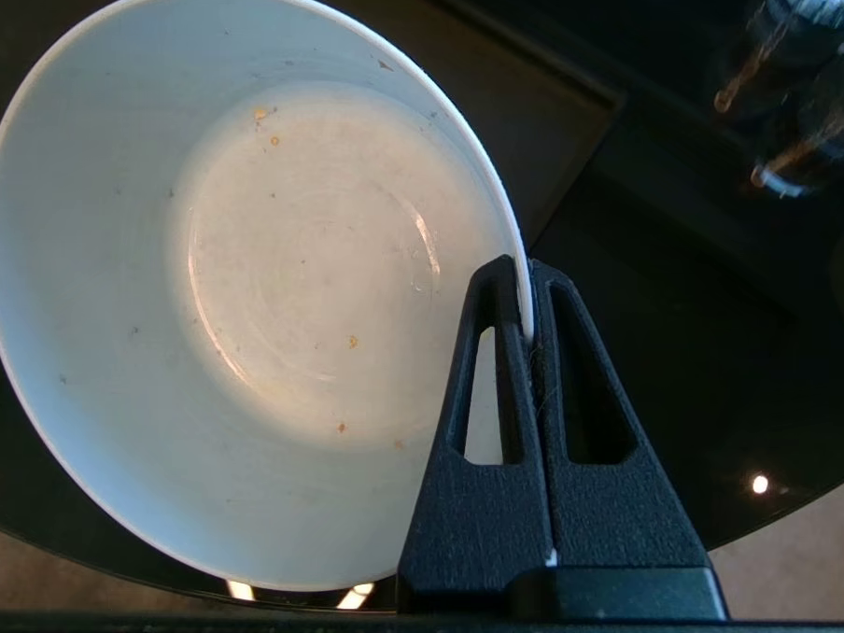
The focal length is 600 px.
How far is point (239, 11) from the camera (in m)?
0.122
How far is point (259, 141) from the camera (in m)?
0.162
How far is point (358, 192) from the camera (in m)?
0.163
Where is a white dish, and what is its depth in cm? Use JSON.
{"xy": [248, 214], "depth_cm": 16.9}
